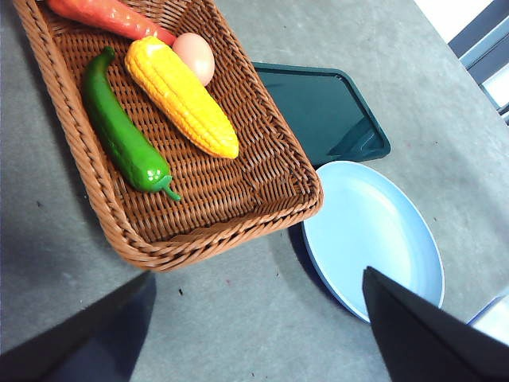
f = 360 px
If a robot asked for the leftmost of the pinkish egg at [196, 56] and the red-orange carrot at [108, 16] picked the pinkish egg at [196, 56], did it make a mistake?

Yes.

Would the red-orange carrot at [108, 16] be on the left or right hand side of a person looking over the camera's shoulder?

Left.

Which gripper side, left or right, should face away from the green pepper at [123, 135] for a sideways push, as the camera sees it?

Right.

